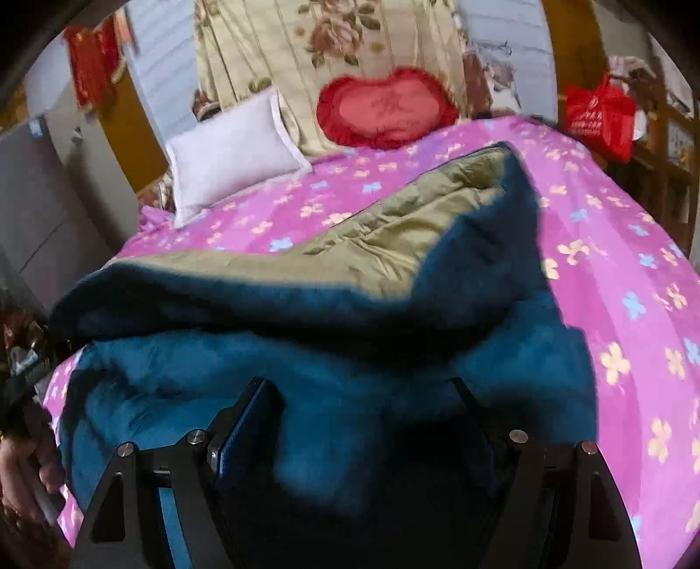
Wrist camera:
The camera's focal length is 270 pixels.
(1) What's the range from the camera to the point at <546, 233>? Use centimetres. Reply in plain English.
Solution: From the viewpoint of this photo, the point at <546, 233> is 27.2 cm away.
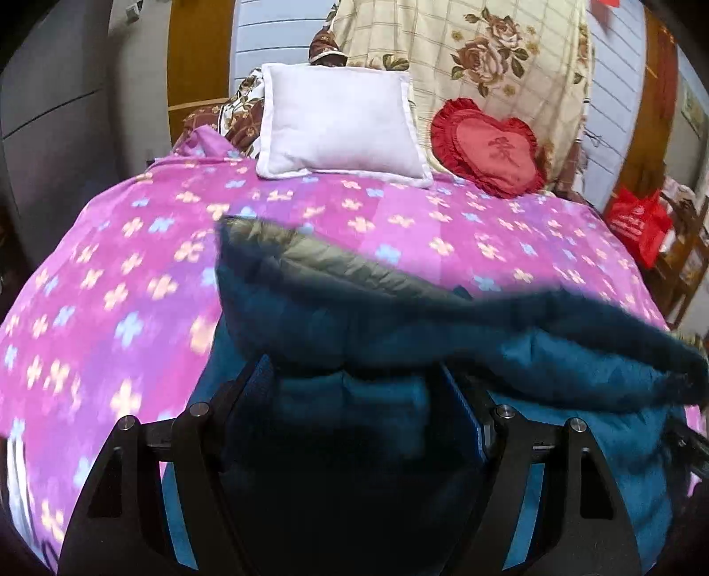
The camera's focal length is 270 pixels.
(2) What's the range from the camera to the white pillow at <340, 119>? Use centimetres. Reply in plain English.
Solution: From the viewpoint of this photo, the white pillow at <340, 119> is 54.3 cm away.
